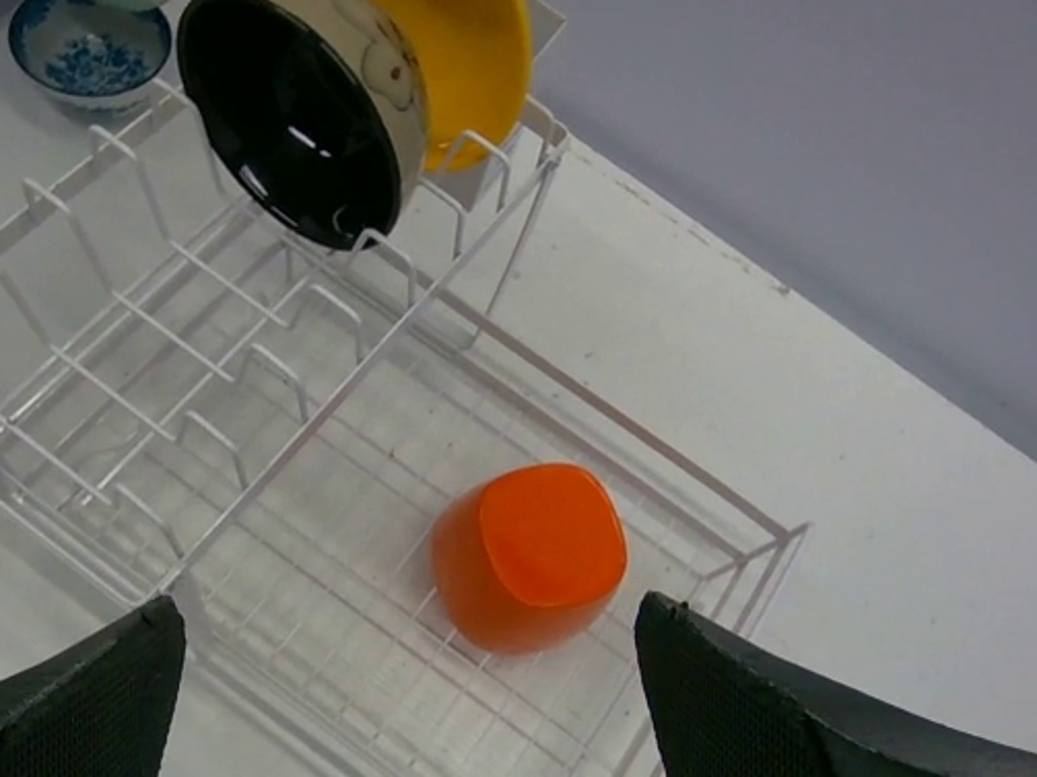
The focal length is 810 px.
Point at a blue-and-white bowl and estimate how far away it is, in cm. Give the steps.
Pixel: (87, 52)
Endpoints: (9, 33), (162, 69)
Span in the image = √((162 - 9)² + (69 - 33)²) = 157 px
True span ≈ 11.6 cm
Distance = focal length · true span / span in the image = 810 · 11.6 / 157 = 59.8 cm
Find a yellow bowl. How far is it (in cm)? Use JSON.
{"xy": [469, 36], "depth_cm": 36.6}
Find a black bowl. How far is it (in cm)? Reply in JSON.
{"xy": [293, 124], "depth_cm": 35.2}
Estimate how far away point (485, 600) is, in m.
0.473
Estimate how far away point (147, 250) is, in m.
0.620
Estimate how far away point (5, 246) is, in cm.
34.5
